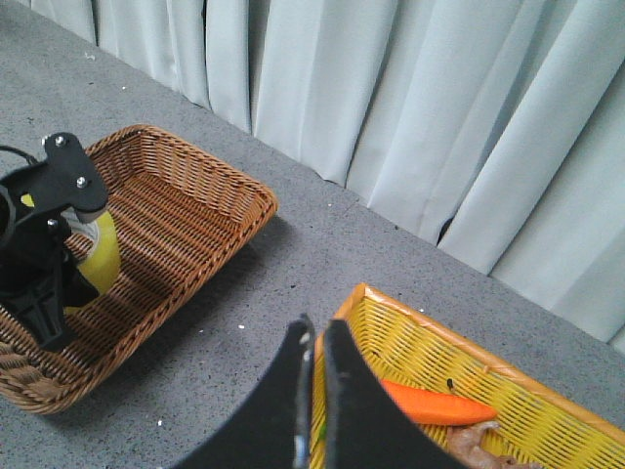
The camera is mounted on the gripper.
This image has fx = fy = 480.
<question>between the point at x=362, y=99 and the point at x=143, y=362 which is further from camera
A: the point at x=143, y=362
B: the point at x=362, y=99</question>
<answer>B</answer>
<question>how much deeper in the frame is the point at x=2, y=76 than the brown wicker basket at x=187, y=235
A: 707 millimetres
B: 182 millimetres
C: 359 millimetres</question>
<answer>B</answer>
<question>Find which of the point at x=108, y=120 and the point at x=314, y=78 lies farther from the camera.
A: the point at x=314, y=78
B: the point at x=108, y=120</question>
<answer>B</answer>
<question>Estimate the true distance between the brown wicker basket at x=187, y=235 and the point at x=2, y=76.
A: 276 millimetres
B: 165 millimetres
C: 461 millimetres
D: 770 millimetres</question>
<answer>C</answer>
